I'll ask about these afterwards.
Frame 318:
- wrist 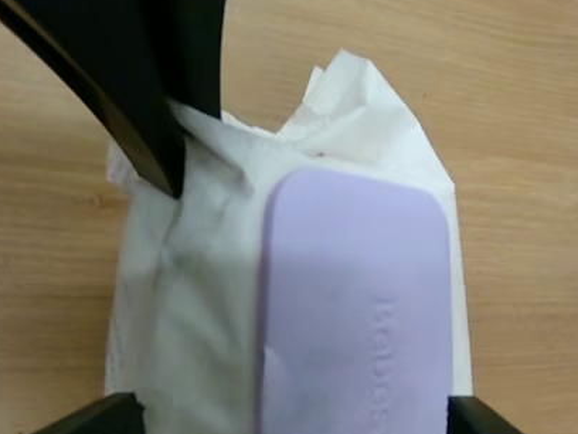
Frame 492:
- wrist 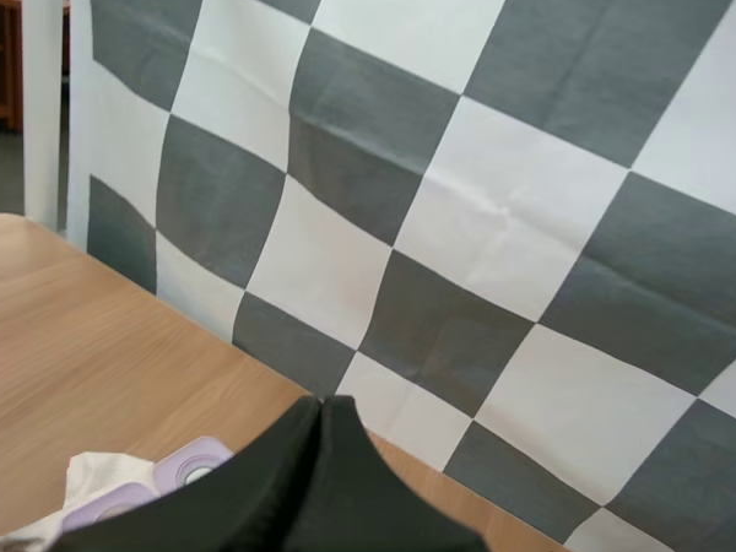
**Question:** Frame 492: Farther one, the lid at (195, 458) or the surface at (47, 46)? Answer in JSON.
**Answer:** {"answer": "surface at (47, 46)"}

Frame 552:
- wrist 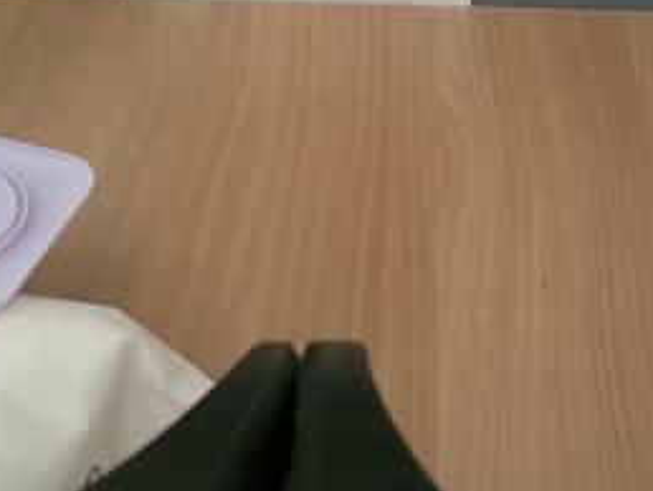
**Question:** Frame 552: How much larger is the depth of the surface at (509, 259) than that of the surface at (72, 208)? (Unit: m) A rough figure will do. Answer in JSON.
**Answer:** {"answer_m": 0.06}

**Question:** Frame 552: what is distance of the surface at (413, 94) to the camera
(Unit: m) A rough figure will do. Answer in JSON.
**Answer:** {"answer_m": 0.38}

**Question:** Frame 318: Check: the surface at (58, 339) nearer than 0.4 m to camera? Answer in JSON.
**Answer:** {"answer": true}

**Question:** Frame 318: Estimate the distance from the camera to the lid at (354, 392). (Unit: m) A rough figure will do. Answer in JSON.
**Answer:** {"answer_m": 0.13}

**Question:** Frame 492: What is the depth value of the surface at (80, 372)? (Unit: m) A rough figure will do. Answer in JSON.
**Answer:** {"answer_m": 0.50}

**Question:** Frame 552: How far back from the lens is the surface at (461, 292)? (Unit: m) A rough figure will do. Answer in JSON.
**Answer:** {"answer_m": 0.31}

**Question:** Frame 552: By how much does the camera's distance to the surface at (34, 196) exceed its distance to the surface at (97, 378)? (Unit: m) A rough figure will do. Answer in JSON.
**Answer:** {"answer_m": 0.04}

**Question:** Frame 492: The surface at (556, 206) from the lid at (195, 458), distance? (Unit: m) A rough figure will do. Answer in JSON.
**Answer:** {"answer_m": 0.37}

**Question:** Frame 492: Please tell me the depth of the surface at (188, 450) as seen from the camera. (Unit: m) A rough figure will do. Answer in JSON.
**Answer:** {"answer_m": 0.40}

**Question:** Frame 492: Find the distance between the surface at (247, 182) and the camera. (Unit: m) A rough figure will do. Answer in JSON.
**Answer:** {"answer_m": 0.55}

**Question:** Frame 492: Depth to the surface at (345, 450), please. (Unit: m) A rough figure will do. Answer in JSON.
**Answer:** {"answer_m": 0.08}

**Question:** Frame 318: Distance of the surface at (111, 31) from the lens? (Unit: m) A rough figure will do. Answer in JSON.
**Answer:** {"answer_m": 0.11}

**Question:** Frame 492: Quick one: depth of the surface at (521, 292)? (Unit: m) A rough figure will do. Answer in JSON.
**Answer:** {"answer_m": 0.44}

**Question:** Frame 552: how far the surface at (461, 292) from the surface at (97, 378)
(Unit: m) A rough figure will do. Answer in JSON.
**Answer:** {"answer_m": 0.13}

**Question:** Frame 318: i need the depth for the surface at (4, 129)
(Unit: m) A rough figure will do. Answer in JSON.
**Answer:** {"answer_m": 0.21}

